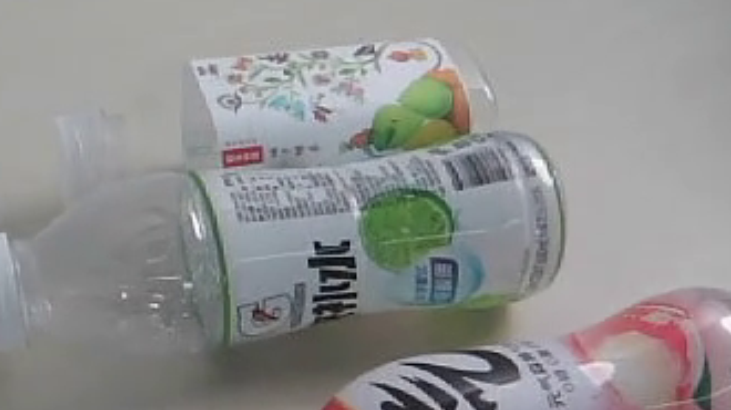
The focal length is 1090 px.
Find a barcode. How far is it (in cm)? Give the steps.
Pixel: (477, 165)
Opposite edges: (448, 173), (507, 161)
Apparent span = sqrt((507 - 448)**2 + (173 - 161)**2) = 60 px
Real span ~ 2.3 cm
Depth = focal length * real span / apparent span = 1090 * 2.3 / 60 = 41.8 cm
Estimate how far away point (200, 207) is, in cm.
38.1
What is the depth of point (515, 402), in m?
0.35
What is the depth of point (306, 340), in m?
0.44
